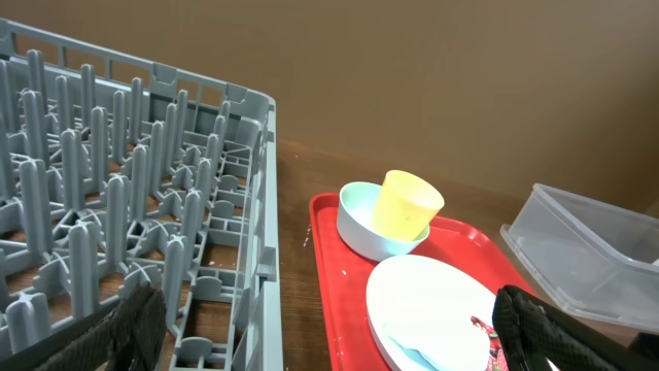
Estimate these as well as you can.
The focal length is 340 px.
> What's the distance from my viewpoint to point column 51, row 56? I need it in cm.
43.8cm
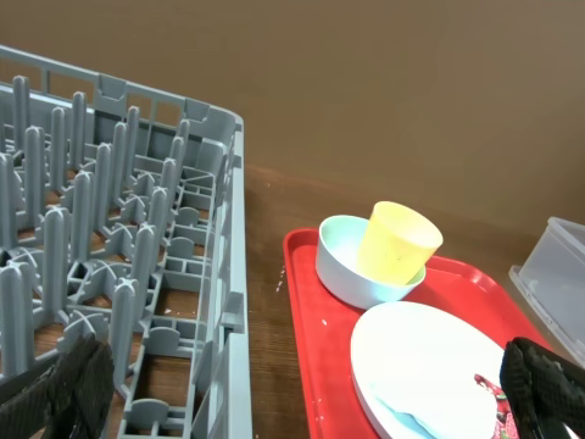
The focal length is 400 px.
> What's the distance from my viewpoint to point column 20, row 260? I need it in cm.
29.3cm
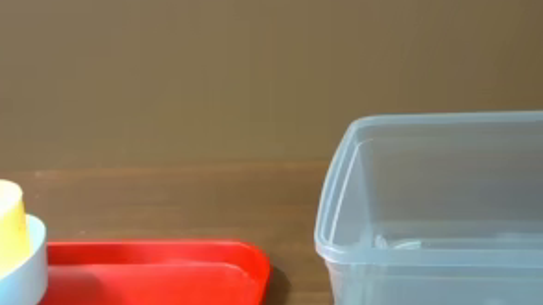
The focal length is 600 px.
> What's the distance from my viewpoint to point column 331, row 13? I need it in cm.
57.1cm
